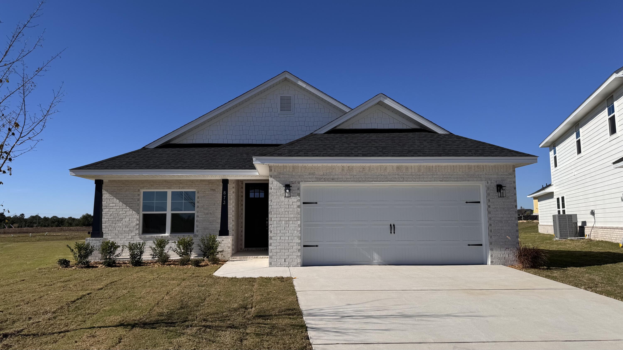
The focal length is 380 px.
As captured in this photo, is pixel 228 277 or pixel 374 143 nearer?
pixel 228 277

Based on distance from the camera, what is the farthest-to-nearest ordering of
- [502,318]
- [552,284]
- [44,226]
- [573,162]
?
1. [44,226]
2. [573,162]
3. [552,284]
4. [502,318]

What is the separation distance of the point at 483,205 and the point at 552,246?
8302 millimetres

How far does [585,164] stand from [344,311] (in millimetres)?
19000

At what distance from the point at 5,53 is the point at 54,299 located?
4.44 meters

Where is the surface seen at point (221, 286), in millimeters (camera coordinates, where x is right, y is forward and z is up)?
(-1862, 7883, -2311)

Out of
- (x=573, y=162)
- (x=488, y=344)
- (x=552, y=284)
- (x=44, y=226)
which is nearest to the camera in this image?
(x=488, y=344)

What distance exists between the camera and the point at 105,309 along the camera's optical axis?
6.21 m

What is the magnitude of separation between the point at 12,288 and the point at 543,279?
11620mm

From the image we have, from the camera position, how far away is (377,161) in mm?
10438

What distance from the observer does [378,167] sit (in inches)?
424

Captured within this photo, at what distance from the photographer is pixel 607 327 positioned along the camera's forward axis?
16.7ft

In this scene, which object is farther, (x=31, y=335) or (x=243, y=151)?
(x=243, y=151)

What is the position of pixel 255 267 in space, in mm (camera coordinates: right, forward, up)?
(-1524, 10438, -2547)

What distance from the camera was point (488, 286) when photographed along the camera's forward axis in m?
7.82

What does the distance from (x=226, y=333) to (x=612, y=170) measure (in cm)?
1808

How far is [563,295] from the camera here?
6.95 m

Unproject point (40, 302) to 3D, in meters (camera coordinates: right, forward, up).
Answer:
(-4.80, 6.75, -2.26)

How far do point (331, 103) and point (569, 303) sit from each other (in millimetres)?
10992

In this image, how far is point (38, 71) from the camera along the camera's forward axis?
5195 mm

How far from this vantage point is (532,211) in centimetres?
5019

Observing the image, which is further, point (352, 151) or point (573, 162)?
point (573, 162)

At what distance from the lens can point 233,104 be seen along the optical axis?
1528cm
